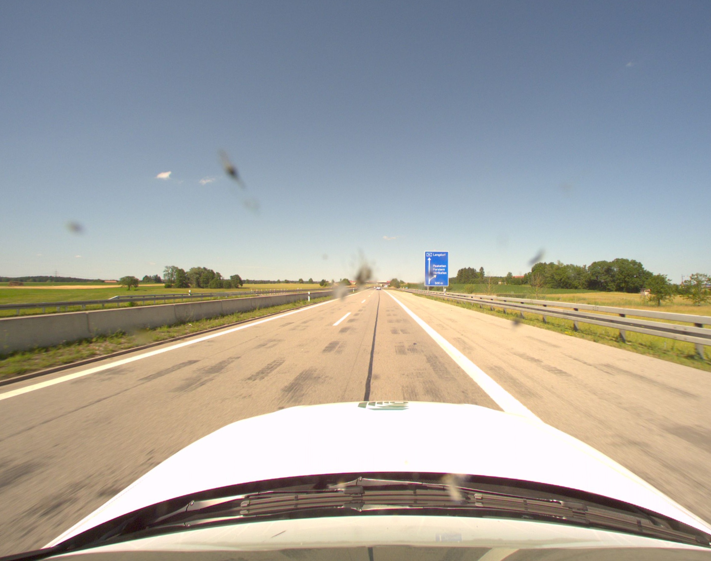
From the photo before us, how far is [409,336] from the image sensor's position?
30.7 feet

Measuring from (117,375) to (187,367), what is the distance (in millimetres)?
1111

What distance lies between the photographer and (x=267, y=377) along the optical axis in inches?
216

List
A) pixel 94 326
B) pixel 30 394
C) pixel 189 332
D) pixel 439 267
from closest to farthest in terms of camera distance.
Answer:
1. pixel 30 394
2. pixel 94 326
3. pixel 189 332
4. pixel 439 267

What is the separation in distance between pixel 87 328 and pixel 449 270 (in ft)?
150

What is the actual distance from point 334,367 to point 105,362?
17.1ft

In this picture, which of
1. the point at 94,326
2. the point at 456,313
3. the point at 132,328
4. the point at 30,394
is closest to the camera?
the point at 30,394

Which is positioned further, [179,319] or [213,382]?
[179,319]

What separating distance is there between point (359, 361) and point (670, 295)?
274ft

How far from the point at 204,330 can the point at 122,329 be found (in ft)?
8.55

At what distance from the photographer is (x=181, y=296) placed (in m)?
34.2

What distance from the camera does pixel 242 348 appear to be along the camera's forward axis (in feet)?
27.1

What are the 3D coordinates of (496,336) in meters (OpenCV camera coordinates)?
(4.28, 1.65, 8.94)

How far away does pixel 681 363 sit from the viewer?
17.5 ft

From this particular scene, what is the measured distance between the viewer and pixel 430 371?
5.42 meters

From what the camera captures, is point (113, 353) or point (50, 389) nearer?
point (50, 389)

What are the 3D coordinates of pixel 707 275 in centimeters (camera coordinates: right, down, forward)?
(7455, -107, 5945)

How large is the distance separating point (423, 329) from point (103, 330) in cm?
971

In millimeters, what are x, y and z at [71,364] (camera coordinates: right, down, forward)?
(-6014, 1778, 7055)

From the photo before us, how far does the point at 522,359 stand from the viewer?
6.05 m

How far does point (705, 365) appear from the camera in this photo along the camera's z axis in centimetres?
509

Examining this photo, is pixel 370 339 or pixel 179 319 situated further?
pixel 179 319

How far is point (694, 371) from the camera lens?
4.77m
